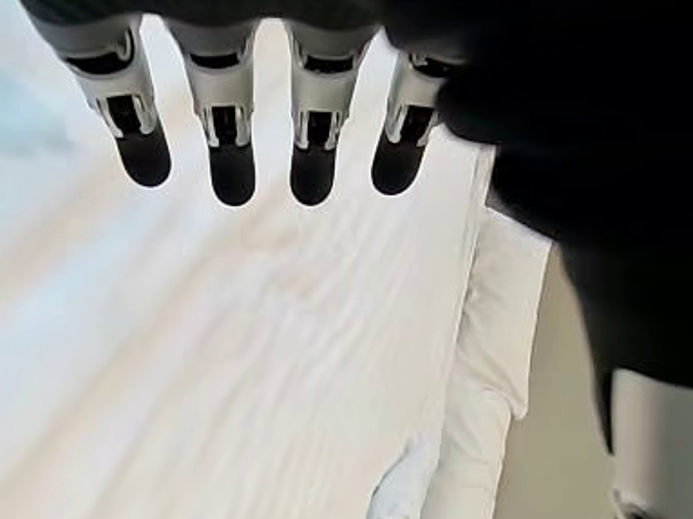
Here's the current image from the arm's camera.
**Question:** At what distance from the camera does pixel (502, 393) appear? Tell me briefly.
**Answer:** Pixel (502, 393) appears at a camera distance of 5 feet.

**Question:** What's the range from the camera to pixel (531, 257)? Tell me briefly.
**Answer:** From where the picture was taken, pixel (531, 257) is about 5 feet away.

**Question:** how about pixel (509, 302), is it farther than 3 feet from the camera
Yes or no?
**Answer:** Yes.

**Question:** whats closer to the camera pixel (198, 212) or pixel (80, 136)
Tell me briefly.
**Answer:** Of pixel (198, 212) and pixel (80, 136), nearest the camera position is pixel (80, 136).

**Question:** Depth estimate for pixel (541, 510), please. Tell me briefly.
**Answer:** Pixel (541, 510) lies at roughly 4 feet from the camera.

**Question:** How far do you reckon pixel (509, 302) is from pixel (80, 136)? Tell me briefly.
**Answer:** The segment joining pixel (509, 302) and pixel (80, 136) has a length of 5 feet.

